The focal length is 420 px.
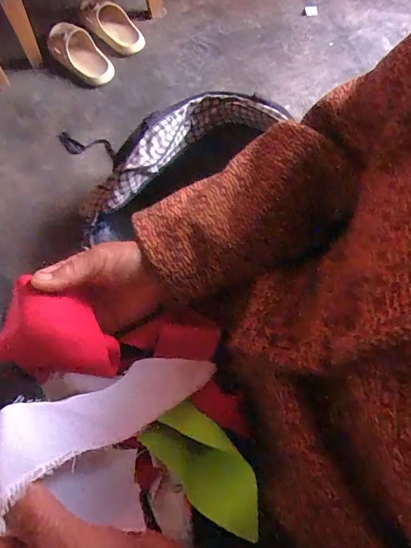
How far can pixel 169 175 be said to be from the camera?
84.1cm

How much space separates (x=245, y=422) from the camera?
0.331 meters

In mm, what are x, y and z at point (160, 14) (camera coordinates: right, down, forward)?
(-124, -708, 1075)

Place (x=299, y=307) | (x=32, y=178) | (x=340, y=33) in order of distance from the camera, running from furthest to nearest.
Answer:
(x=340, y=33) → (x=32, y=178) → (x=299, y=307)

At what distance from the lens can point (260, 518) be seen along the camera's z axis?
0.292m

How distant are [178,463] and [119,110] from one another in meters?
0.864

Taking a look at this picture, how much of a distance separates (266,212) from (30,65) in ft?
2.970

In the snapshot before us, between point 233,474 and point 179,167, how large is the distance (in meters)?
0.644

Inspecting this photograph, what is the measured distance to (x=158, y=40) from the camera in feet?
3.413

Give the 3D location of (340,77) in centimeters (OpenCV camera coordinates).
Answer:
(33.7, -49.2, 101.7)

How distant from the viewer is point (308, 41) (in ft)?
3.413

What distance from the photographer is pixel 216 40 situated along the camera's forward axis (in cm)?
105.5

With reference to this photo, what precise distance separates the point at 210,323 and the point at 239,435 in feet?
0.310

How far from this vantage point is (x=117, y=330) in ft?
1.238

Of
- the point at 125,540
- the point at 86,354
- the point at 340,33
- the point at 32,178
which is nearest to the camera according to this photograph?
the point at 125,540

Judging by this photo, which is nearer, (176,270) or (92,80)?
(176,270)

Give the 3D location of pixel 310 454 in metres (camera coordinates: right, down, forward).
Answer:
(0.064, 0.110, 0.268)

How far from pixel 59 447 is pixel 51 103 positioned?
939mm

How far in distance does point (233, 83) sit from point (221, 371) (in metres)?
0.875

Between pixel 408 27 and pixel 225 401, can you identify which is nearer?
pixel 225 401

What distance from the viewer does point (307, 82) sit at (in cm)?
100.9

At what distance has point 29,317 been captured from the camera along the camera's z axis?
0.320 meters

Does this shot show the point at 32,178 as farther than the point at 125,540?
Yes
